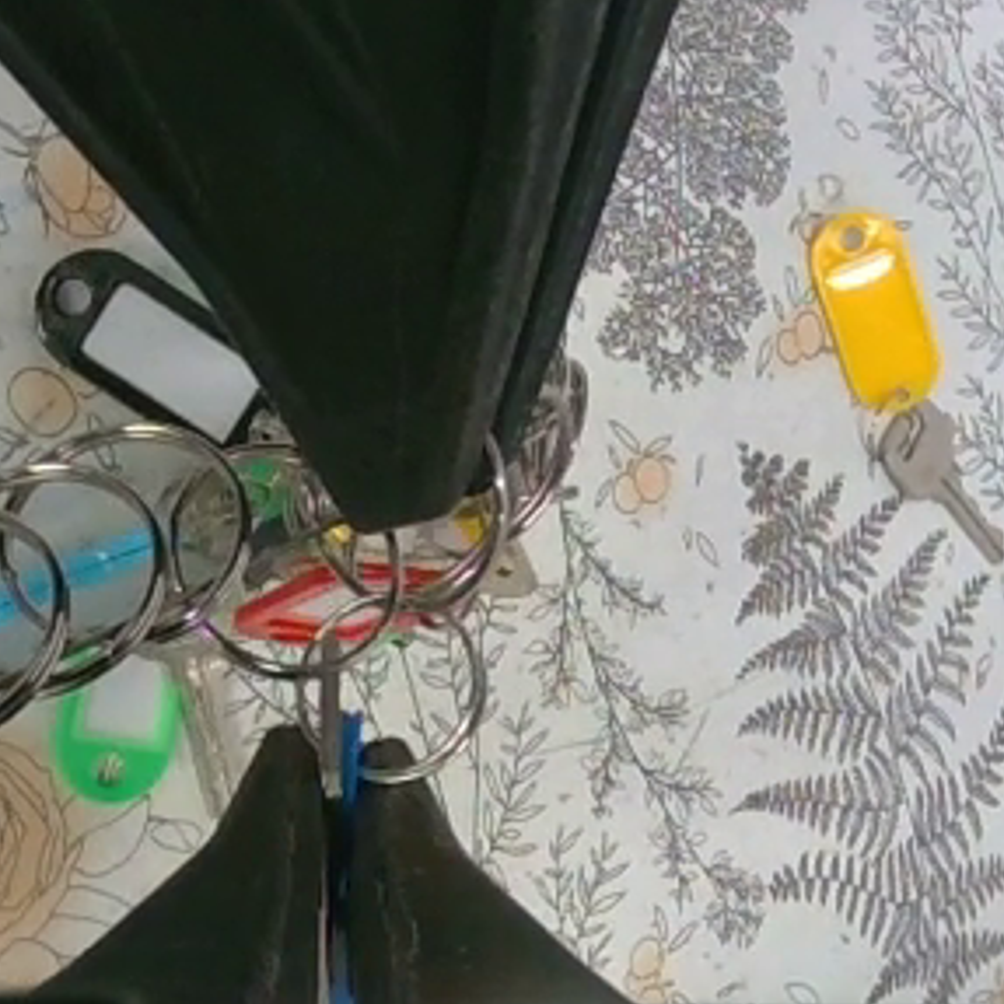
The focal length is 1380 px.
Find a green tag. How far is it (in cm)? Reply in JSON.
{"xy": [113, 750], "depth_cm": 24.1}
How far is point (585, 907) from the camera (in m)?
0.292
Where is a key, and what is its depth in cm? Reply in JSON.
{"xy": [921, 435], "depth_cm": 33.6}
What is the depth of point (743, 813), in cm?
31.2
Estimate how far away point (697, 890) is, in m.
0.306
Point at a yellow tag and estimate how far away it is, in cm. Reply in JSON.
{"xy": [862, 260], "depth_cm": 31.8}
